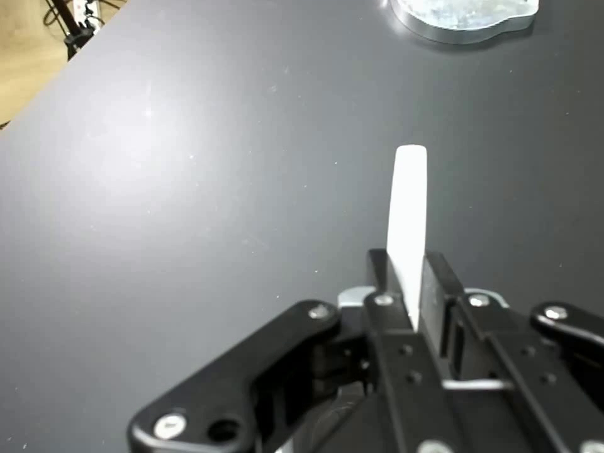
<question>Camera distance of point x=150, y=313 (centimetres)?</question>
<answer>Approximately 37.6 centimetres.</answer>
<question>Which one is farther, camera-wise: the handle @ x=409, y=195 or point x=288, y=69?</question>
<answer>Point x=288, y=69.</answer>
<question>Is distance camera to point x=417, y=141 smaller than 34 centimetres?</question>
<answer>No.</answer>
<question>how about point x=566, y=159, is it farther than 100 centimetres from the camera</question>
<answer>No.</answer>
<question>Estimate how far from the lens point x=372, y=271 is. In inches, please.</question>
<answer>Approximately 6.1 inches.</answer>
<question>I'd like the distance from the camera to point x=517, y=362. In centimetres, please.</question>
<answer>Approximately 9.2 centimetres.</answer>
